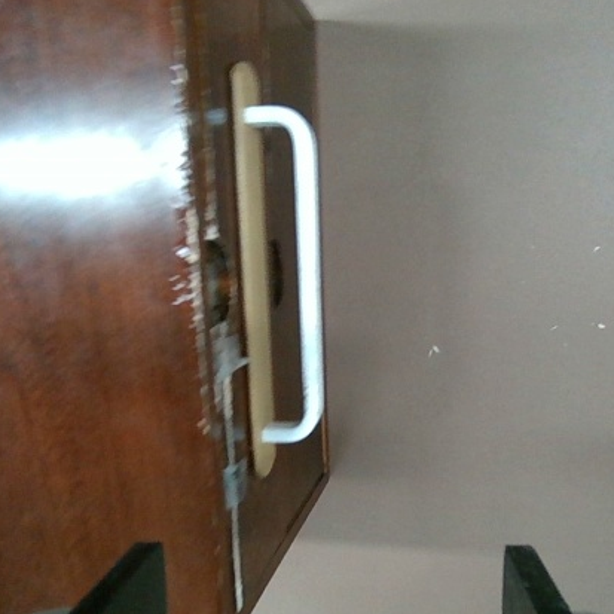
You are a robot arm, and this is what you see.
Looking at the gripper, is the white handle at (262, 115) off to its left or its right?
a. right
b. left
b
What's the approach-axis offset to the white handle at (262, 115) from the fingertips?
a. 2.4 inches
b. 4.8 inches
b
